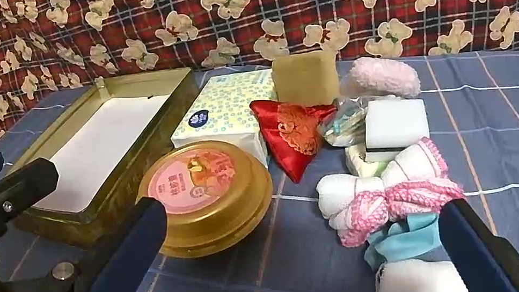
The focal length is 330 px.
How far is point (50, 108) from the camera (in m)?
0.55
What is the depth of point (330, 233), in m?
0.25
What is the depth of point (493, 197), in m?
0.24
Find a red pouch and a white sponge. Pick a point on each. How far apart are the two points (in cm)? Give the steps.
Red pouch: pixel (292, 127), depth ≈ 31.2 cm
White sponge: pixel (397, 123), depth ≈ 27.0 cm
Difference across the image ≈ 9.0 cm
Depth difference = 31.2 - 27.0 = 4.2 cm
Total distance = √(difference across the image² + depth difference²) = √(9.0² + 4.2²) = 9.9 cm
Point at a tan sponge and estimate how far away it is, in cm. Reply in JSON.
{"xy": [305, 69], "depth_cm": 35.3}
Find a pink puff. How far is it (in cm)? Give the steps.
Position in the image: (383, 77)
Opposite edges: (340, 83), (417, 75)
Apparent span = √((417 - 340)² + (83 - 75)²) = 77 px
Physical span ≈ 8.6 cm
Depth = focal length · physical span / apparent span = 330 · 8.6 / 77 = 36.9 cm
